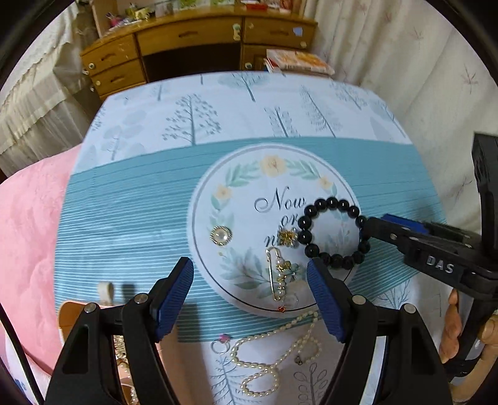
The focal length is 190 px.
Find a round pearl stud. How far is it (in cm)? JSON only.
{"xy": [221, 236], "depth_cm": 19.3}
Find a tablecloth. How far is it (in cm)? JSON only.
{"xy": [124, 199], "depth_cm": 20.2}
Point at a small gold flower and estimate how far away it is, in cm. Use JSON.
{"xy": [288, 238], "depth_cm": 19.4}
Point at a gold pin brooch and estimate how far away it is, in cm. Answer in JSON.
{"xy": [279, 274], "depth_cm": 18.1}
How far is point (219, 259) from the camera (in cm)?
18.4
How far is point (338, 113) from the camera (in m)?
0.29
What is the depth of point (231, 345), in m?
0.15
